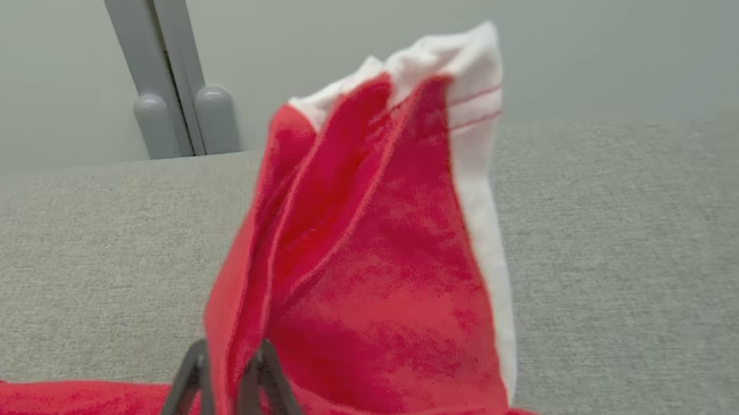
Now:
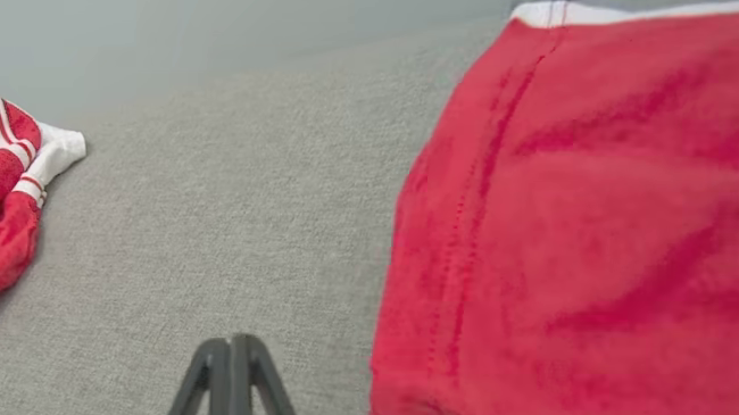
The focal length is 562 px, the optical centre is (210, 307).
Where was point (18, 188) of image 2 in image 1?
out of view
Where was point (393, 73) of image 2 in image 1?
out of view
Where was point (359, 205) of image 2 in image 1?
out of view
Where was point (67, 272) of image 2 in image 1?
out of view
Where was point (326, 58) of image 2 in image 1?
out of view
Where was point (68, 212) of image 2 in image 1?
out of view
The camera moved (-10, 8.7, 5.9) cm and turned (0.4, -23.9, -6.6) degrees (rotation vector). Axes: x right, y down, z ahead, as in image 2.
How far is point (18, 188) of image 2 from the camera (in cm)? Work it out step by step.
Match in image 1: out of view, so can't triangulate
Estimated depth: about 37.9 cm
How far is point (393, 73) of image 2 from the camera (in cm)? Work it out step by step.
Match in image 1: out of view, so can't triangulate
Estimated depth: about 30.5 cm
